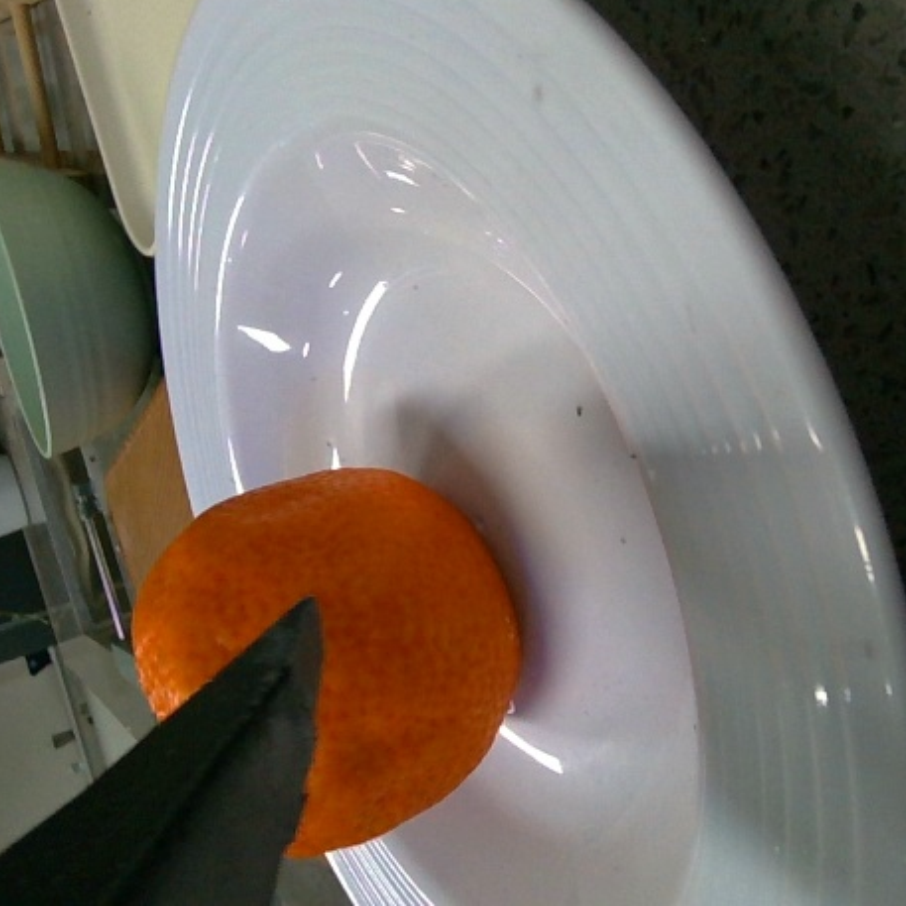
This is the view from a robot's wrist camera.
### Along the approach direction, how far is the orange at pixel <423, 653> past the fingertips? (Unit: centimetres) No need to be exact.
2 centimetres

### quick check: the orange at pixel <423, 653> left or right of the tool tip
Left

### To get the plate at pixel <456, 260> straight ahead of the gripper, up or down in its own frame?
Up

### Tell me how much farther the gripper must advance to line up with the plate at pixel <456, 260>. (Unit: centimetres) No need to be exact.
6 centimetres

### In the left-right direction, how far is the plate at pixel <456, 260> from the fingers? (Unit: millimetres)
Left 16 millimetres

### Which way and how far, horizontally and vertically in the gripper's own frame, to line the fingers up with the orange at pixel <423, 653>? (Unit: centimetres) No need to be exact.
Left 2 centimetres, down 3 centimetres

